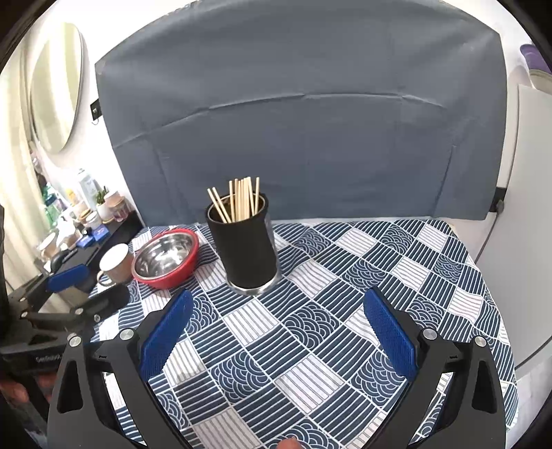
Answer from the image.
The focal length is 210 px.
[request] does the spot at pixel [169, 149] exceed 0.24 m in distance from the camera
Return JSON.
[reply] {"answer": true}
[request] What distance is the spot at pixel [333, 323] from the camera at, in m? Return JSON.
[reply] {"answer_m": 0.321}
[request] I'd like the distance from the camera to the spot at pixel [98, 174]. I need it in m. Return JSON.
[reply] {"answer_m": 0.559}
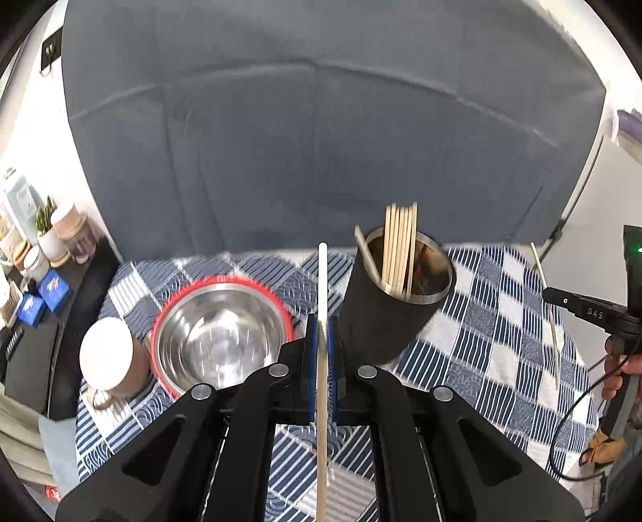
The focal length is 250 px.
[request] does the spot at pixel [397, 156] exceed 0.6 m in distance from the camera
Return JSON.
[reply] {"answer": false}
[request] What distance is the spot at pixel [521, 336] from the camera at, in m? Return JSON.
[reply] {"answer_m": 0.354}
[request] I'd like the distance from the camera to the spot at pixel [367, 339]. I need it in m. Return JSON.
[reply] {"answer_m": 0.264}
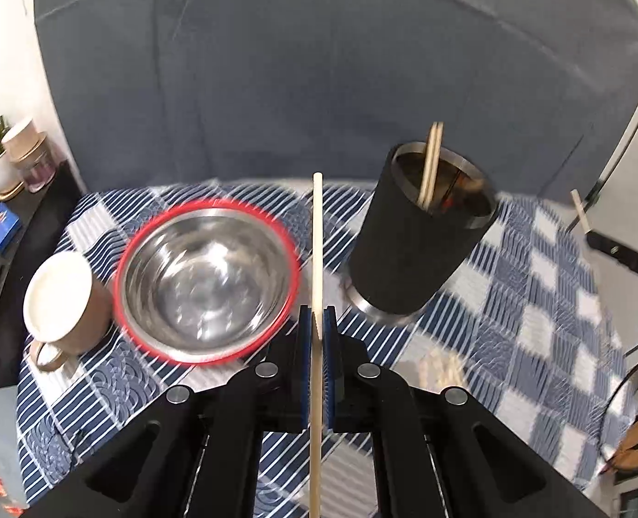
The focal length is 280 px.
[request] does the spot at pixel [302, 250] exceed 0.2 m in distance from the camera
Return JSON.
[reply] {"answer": true}
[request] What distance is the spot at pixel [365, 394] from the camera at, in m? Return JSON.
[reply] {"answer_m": 0.075}
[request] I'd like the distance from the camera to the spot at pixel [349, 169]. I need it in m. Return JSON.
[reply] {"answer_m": 0.410}
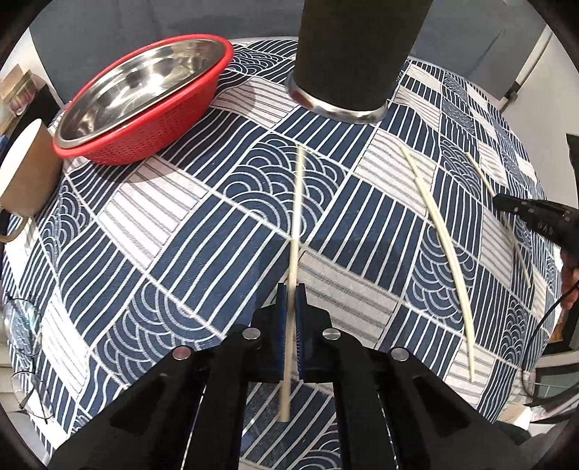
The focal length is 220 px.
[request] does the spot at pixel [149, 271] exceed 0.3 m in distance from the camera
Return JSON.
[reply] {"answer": false}
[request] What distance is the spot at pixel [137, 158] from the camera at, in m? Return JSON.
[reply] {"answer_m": 0.136}
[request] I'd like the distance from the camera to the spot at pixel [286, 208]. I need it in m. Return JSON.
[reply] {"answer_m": 0.151}
